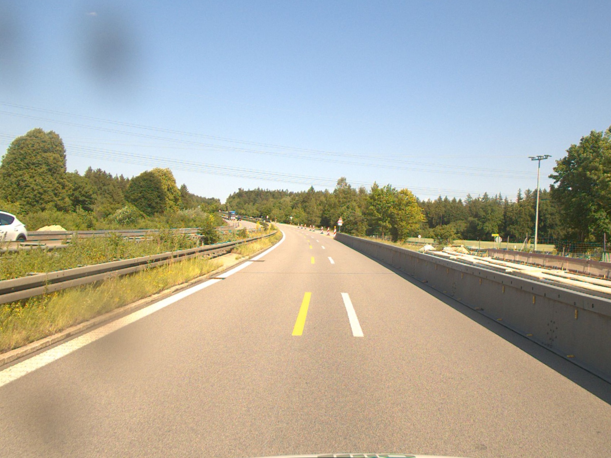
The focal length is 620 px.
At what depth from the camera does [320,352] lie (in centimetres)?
765

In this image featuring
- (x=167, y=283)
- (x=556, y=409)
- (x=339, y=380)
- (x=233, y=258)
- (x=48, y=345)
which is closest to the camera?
(x=556, y=409)

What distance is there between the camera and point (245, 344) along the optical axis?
821cm

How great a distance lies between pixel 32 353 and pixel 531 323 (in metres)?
6.71

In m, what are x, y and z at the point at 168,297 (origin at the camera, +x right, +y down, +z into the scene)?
(-2.98, 1.42, 13.60)

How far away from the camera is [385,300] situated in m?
13.3

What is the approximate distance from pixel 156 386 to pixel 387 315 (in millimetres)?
5632

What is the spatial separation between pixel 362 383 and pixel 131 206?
67979 millimetres

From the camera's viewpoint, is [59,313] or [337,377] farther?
[59,313]

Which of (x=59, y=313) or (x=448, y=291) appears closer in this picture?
(x=59, y=313)

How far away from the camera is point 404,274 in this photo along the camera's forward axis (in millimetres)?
20047

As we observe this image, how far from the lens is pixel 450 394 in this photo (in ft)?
18.6

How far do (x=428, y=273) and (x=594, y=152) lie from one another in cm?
5747

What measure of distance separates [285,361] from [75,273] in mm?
5022

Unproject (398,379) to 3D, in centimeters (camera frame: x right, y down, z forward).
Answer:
(94, 145, 619)

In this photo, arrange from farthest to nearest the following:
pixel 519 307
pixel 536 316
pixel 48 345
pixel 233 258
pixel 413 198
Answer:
1. pixel 413 198
2. pixel 233 258
3. pixel 519 307
4. pixel 536 316
5. pixel 48 345

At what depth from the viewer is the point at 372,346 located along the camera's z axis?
8.04 metres

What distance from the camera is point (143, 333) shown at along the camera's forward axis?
29.6 feet

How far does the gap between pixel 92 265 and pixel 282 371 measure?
20.3ft

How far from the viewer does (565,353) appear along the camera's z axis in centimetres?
743

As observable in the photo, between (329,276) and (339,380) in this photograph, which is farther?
(329,276)

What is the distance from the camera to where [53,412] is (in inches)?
209

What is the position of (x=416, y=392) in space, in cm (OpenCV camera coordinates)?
(106, 149, 587)
